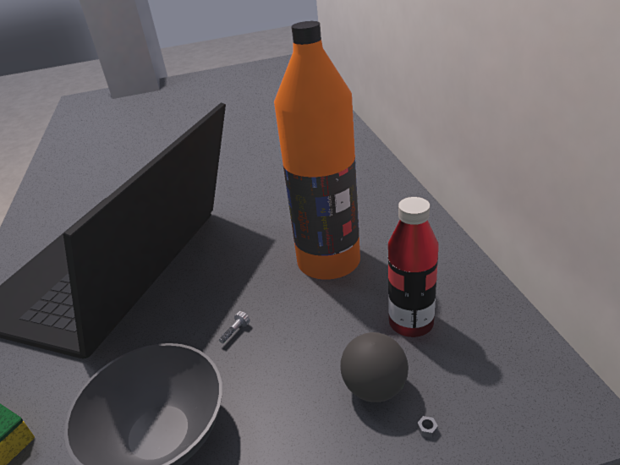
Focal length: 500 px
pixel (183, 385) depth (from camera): 52.8 cm
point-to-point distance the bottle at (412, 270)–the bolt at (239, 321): 21.7 cm
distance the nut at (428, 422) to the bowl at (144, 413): 28.6 cm
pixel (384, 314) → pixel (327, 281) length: 9.4 cm
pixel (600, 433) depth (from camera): 45.9 cm
